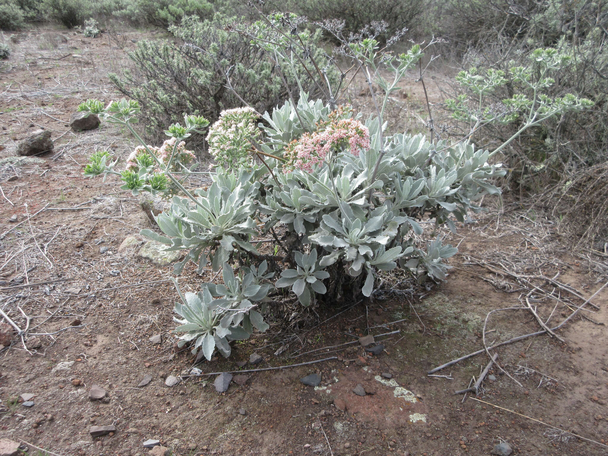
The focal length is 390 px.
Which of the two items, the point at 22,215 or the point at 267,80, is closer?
the point at 22,215

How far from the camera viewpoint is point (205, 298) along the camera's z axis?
213cm

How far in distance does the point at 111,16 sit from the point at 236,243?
469 inches

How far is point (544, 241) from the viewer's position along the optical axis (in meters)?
3.52

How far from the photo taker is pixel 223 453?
71.0 inches

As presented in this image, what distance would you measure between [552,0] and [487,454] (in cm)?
580

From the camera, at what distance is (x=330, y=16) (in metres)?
9.84

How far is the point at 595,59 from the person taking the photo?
155 inches

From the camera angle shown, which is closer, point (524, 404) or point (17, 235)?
point (524, 404)

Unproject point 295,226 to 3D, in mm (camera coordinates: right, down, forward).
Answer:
(-47, -6, 2105)

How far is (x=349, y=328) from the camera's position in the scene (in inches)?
99.5

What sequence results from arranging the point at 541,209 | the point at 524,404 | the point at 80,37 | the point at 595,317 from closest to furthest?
the point at 524,404 < the point at 595,317 < the point at 541,209 < the point at 80,37

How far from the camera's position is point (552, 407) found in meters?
2.04

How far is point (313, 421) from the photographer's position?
196 cm

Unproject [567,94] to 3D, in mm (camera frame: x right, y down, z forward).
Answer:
(1701, -860, 2537)

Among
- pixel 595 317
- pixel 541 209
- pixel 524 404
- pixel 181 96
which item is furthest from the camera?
pixel 181 96

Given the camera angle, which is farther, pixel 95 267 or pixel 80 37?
pixel 80 37

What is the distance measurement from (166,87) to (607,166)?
5.02 metres

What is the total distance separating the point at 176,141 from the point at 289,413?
1483 millimetres

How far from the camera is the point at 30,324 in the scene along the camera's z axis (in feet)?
8.07

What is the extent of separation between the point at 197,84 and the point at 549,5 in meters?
4.93

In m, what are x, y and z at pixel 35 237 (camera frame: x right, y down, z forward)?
(-2.19, 0.07, 3.21)

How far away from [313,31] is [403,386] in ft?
33.2
